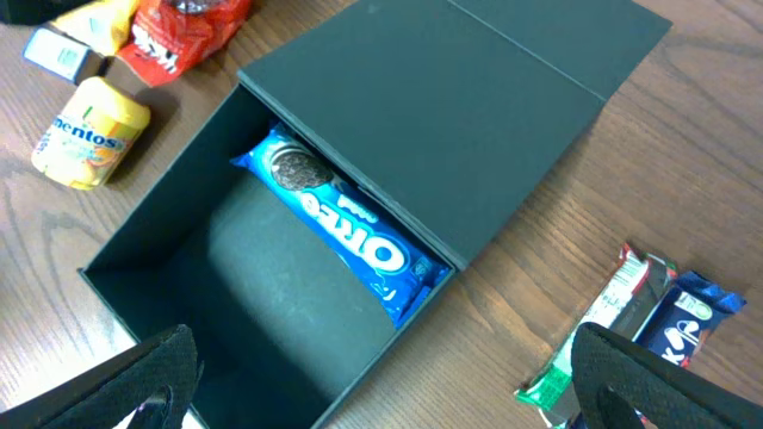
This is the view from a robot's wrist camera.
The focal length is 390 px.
What's the biggest dimension of the container at [99, 124]? Report lengths in centimeters.

About 9.2 cm.

Between the blue Oreo pack at [398, 272] and the container at [99, 124], what's closest to the camera?

The blue Oreo pack.

I'd like to know the distance between the container at [99, 124] and the blue Oreo pack at [398, 272]. Report lengths in centimeters.

About 28.1 cm.

